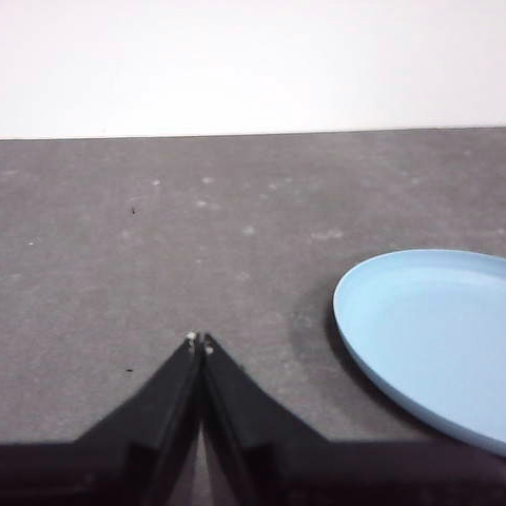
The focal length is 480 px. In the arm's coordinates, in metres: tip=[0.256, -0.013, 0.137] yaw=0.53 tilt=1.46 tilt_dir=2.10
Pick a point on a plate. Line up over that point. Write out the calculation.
Plate: at (445, 343)
Where the gripper would land: below the image
Offset right in the image ≈ 0.169 m
Offset up in the image ≈ 0.158 m
Image right, in the arm's axes = (cos(yaw), sin(yaw)) = (cos(0.53), sin(0.53)) = (0.863, 0.506)
Image up, in the arm's axes = (-sin(yaw), cos(yaw)) = (-0.506, 0.863)
Move = offset right × image right + offset up × image up = 0.169 × (0.863, 0.506) + 0.158 × (-0.506, 0.863) = (0.066, 0.222) m
Goal = tip + move = (0.256, -0.013) + (0.066, 0.222) = (0.322, 0.209) m
Distance to move = √(0.066² + 0.222²) = 0.232 m
Lined up before the move (within 0.02 m)? 0.232 ≥ 0.02, so no
